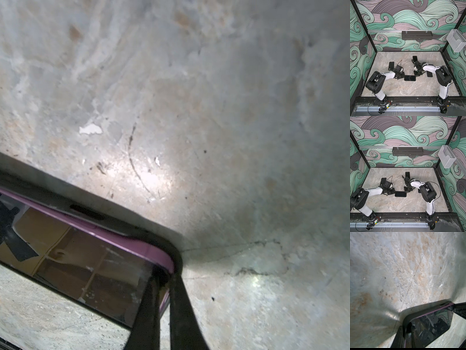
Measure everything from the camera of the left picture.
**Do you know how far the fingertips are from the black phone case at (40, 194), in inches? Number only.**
3.0

